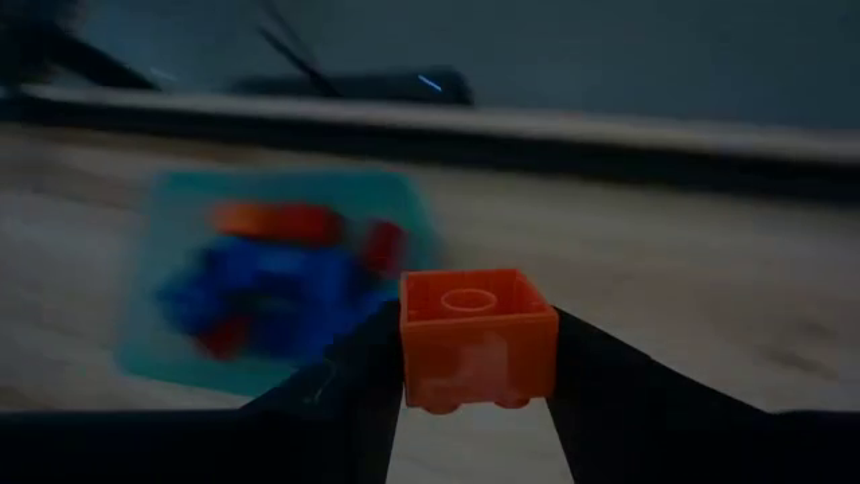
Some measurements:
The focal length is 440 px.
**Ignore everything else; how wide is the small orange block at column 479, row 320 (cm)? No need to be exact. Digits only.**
3

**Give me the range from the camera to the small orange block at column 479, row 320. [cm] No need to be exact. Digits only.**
8

